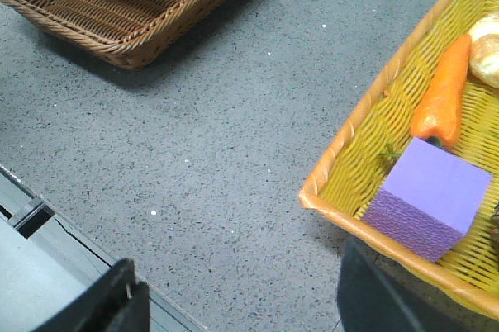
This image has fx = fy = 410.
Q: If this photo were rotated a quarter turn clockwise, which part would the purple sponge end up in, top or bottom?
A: Bottom
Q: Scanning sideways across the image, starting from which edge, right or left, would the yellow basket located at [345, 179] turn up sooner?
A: Right
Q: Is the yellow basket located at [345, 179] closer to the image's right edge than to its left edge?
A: Yes
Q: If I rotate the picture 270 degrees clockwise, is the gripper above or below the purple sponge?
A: Below
